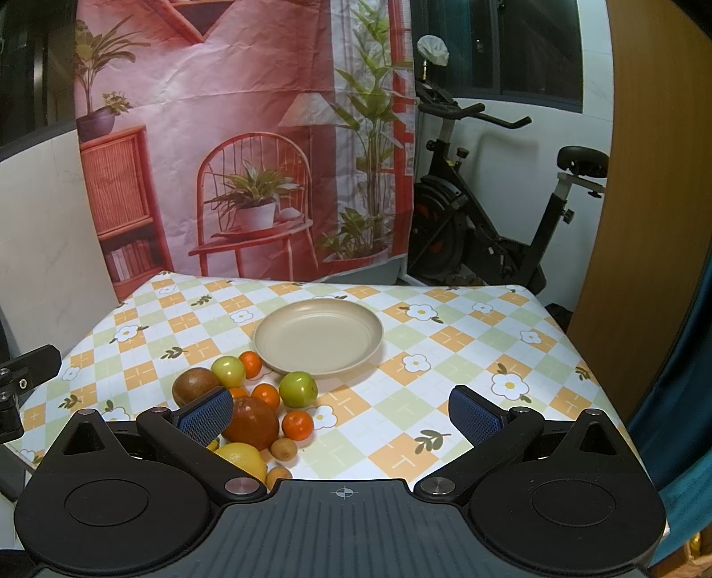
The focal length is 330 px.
If the beige plate at x=322, y=338 and the green fruit at x=297, y=386 were both measured, the longer would be the beige plate.
Toward the green fruit at x=297, y=386, the beige plate at x=322, y=338 needs a camera-frame move of 2 cm left, 5 cm down and 14 cm back.
